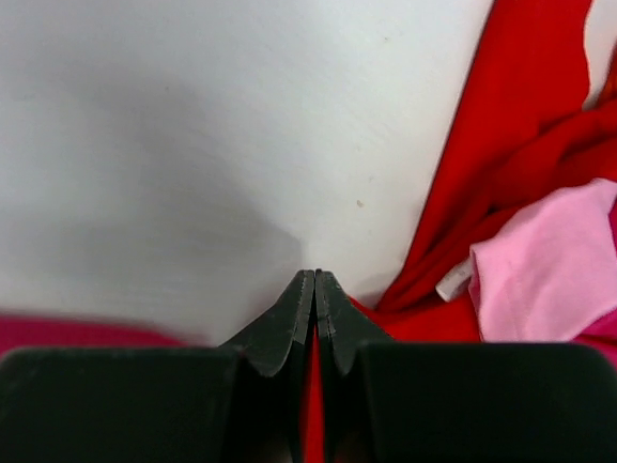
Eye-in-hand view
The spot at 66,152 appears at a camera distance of 101mm.
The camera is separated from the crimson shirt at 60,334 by 121mm.
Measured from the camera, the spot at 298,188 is 152mm away.
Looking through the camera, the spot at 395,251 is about 210mm away.
